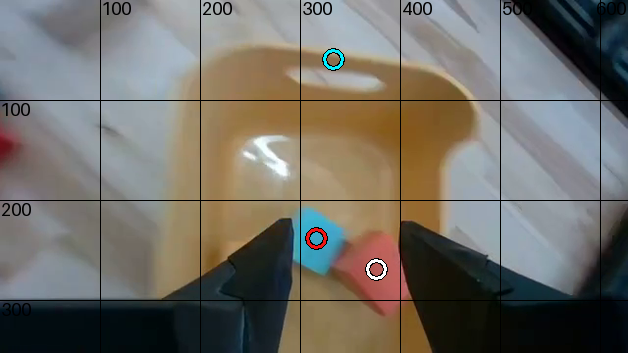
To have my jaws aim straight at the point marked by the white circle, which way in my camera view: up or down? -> Down.
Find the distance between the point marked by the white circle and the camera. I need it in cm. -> Roughly 15.7 cm.
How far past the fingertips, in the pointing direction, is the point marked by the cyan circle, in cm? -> Roughly 6.2 cm.
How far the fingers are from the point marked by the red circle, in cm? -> Roughly 7.3 cm.
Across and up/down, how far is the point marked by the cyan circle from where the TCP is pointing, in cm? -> Left: 0.4 cm and up: 5.6 cm.
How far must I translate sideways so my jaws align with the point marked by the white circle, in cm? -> Right: 1.8 cm.
